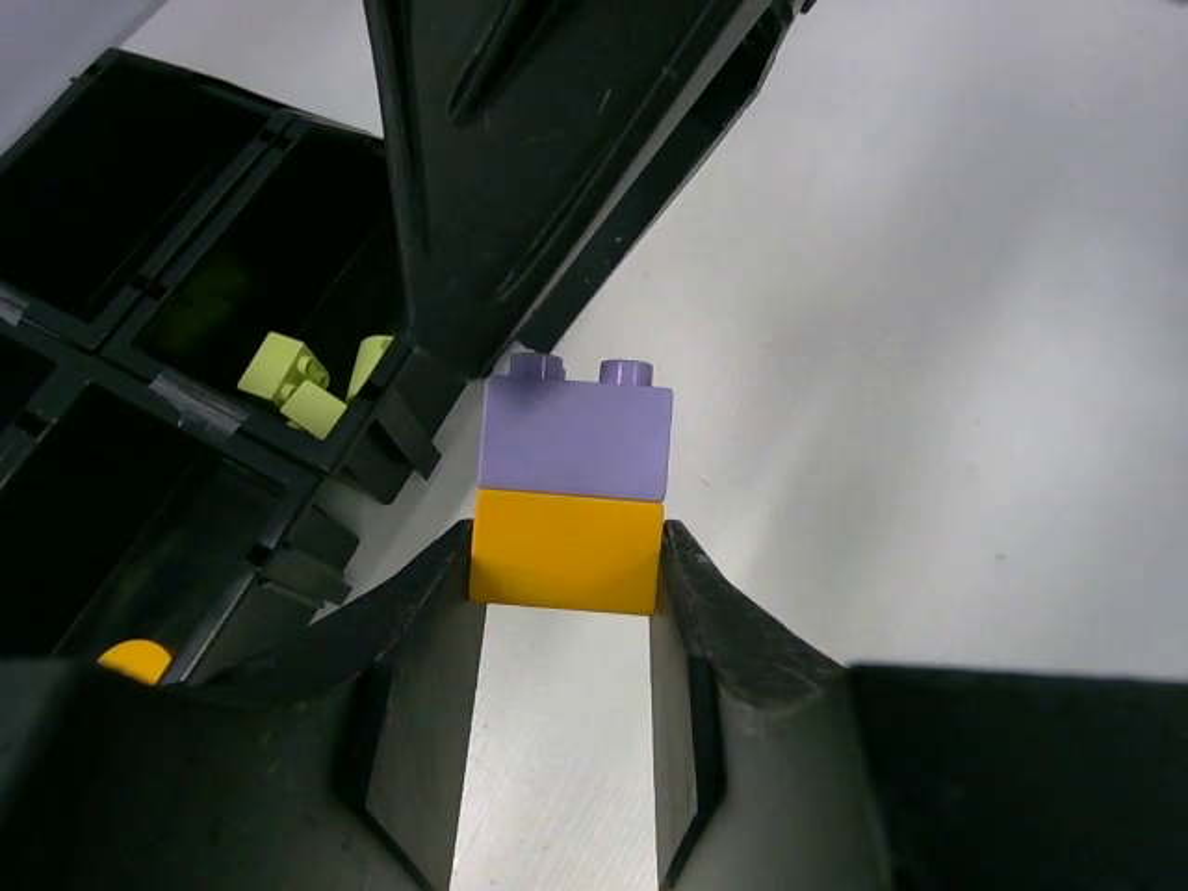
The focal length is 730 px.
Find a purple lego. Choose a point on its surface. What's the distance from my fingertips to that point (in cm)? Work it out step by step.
Where the fingertips would meet: at (560, 539), depth ~ 14.9 cm
Purple lego: at (559, 437), depth ~ 11.9 cm
Ahead = object depth - fingertip depth = 11.9 - 14.9 = -3.0 cm
Right of the fingertips ~ 0.1 cm
Down from the fingertips ~ -2.0 cm
Total distance = sqrt(ahead**2 + right**2 + down**2) = sqrt((-3.0)**2 + 0.1**2 + (-2.0)**2) = 3.6 cm
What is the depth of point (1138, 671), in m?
0.289
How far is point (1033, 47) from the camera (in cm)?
41.7
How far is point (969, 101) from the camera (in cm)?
40.5
